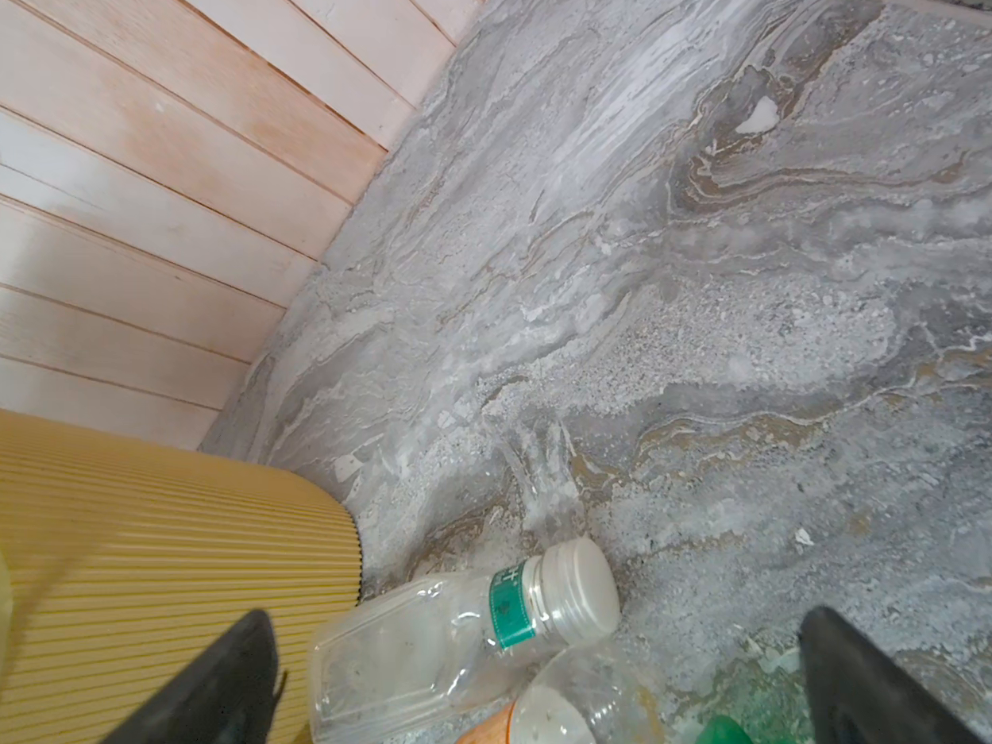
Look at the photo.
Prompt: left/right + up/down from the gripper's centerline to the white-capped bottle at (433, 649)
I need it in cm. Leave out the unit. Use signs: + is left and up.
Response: 5.3, -14.5

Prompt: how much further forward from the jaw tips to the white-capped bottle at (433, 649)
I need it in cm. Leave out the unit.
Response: 9.9

